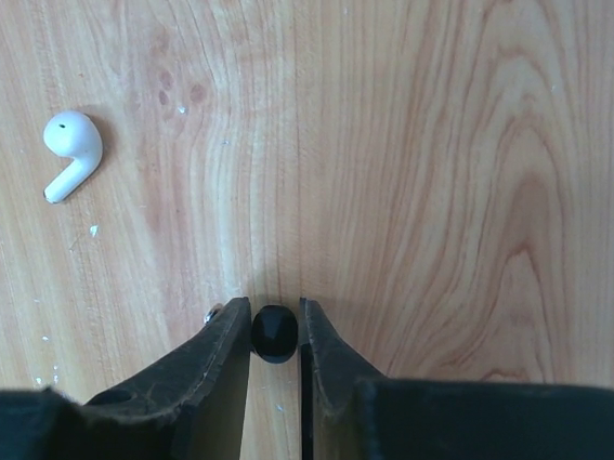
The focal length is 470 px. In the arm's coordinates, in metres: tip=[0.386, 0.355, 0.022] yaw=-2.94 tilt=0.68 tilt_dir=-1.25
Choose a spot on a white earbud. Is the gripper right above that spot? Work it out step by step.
White earbud: at (73, 141)
Going straight down, the gripper lands at: (268, 313)
Gap right in the picture ~ -0.058 m
Gap up in the picture ~ 0.054 m
Picture right, in the arm's axes = (cos(yaw), sin(yaw)) = (cos(-2.94), sin(-2.94)) = (-0.980, -0.200)
Picture up, in the arm's axes = (-sin(yaw), cos(yaw)) = (0.200, -0.980)
Move = gap right * picture right + gap up * picture up = -0.058 * (-0.980, -0.200) + 0.054 * (0.200, -0.980) = (0.068, -0.041) m
Goal = tip + move = (0.386, 0.355) + (0.068, -0.041) = (0.454, 0.314) m
Length of the move = sqrt(0.068**2 + (-0.041)**2) = 0.079 m
Lined up (within 0.02 m)? 0.079 >= 0.02, so no
